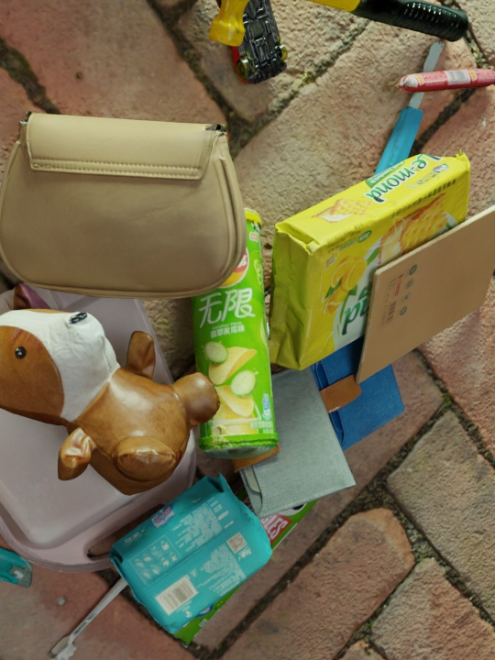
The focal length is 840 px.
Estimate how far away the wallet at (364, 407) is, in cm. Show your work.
Edge pixels: (343, 347), (376, 431)
Real size ~ 9.5 cm
Size in pixels = sqrt((376 - 343)**2 + (431 - 347)**2) = 90 px
Depth = focal length * real size / size in pixels = 840 * 9.5 / 90 = 88.7 cm
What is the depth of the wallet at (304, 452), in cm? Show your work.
Edge pixels: (274, 375), (320, 498)
Real size ~ 12.8 cm
Size in pixels = sqrt((320 - 274)**2 + (498 - 375)**2) = 131 px
Depth = focal length * real size / size in pixels = 840 * 12.8 / 131 = 82.1 cm
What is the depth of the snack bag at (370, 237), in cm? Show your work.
Edge pixels: (463, 154), (272, 362)
Real size ~ 27.5 cm
Size in pixels = sqrt((463 - 272)**2 + (362 - 154)**2) = 282 px
Depth = focal length * real size / size in pixels = 840 * 27.5 / 282 = 81.9 cm
